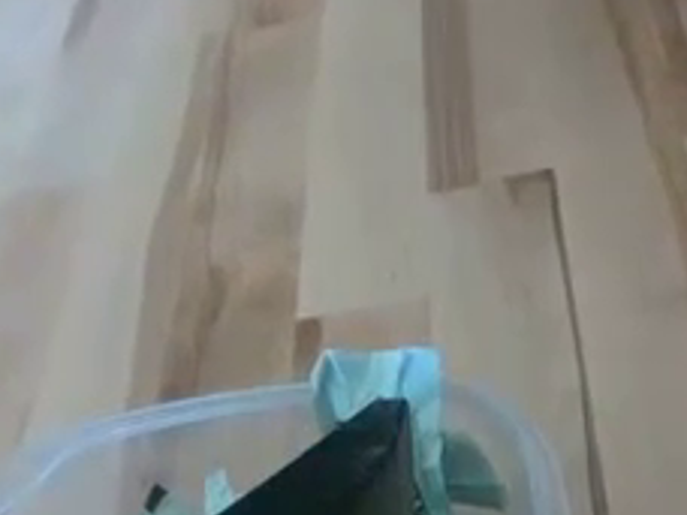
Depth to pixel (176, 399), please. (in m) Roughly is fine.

Approx. 0.31 metres

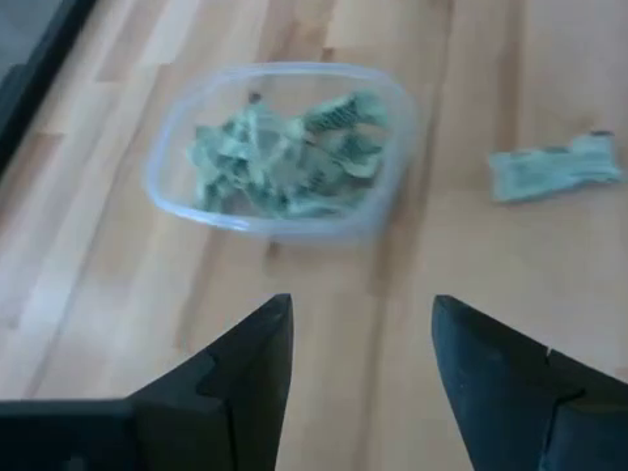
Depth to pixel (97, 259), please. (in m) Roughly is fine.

Approx. 0.29 metres

